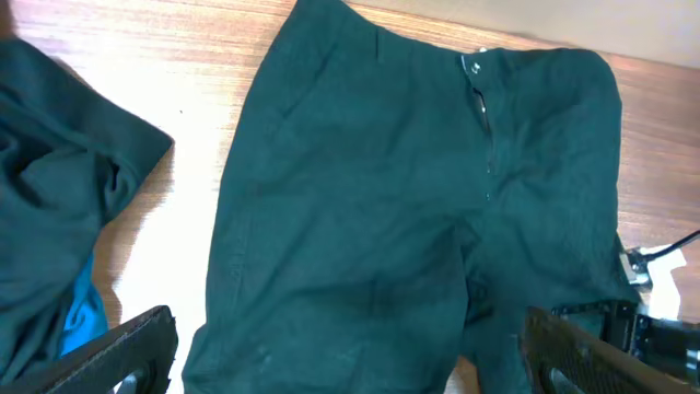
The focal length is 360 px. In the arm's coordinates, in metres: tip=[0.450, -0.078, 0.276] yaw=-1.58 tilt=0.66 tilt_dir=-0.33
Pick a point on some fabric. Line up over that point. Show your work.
Fabric: at (85, 326)
Going straight down, the gripper lands at: (283, 273)
Offset right in the image: about -0.166 m
Offset up in the image: about -0.045 m
Image right, in the arm's axes = (cos(yaw), sin(yaw)) = (cos(-1.58), sin(-1.58)) = (-0.009, -1.000)
Image up, in the arm's axes = (-sin(yaw), cos(yaw)) = (1.000, -0.009)
Move = offset right * image right + offset up * image up = -0.166 * (-0.009, -1.000) + (-0.045) * (1.000, -0.009) = (-0.044, 0.166) m
Goal = tip + move = (0.450, -0.078) + (-0.044, 0.166) = (0.406, 0.088) m
Length of the move = sqrt((-0.044)^2 + 0.166^2) = 0.172 m
Already lined up (within 0.02 m)? 0.172 >= 0.02, so no
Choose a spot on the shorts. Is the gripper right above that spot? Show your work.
Shorts: at (417, 213)
Going straight down, the gripper lands at: (283, 273)
Offset right in the image: about 0.148 m
Offset up in the image: about 0.067 m
Image right, in the arm's axes = (cos(yaw), sin(yaw)) = (cos(-1.58), sin(-1.58)) = (-0.009, -1.000)
Image up, in the arm's axes = (-sin(yaw), cos(yaw)) = (1.000, -0.009)
Move = offset right * image right + offset up * image up = 0.148 * (-0.009, -1.000) + 0.067 * (1.000, -0.009) = (0.066, -0.149) m
Goal = tip + move = (0.450, -0.078) + (0.066, -0.149) = (0.516, -0.227) m
Length of the move = sqrt(0.066^2 + (-0.149)^2) = 0.163 m
Lined up (within 0.02 m)? 0.163 >= 0.02, so no
